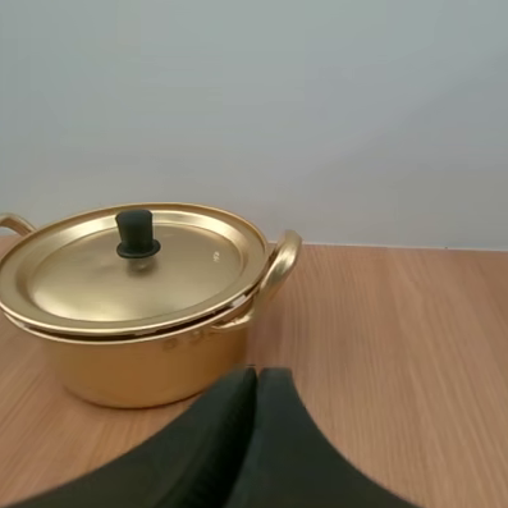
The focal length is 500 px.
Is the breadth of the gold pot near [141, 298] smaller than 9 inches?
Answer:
yes
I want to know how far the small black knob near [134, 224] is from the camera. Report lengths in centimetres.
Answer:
roughly 31 centimetres
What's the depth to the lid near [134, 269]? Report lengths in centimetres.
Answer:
roughly 31 centimetres
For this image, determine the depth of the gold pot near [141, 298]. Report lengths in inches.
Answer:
roughly 11 inches
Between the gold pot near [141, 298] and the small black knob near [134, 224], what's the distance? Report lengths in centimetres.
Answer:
roughly 5 centimetres
